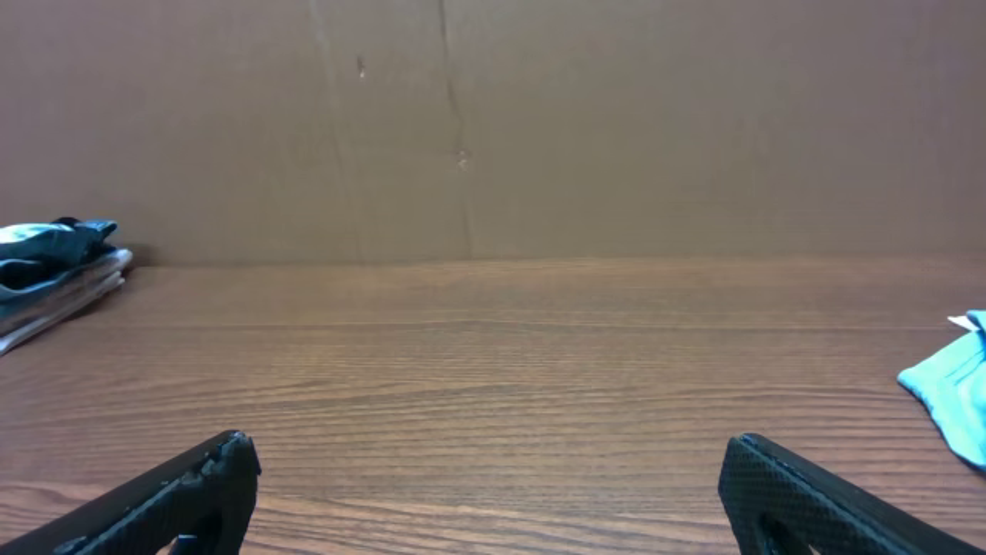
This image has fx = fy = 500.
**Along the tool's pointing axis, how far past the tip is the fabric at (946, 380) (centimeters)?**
23.0 centimeters more.

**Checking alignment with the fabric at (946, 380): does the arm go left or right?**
Right, that's it.

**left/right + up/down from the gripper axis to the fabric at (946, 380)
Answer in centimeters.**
Move 33.6 centimeters right and 15.0 centimeters down.

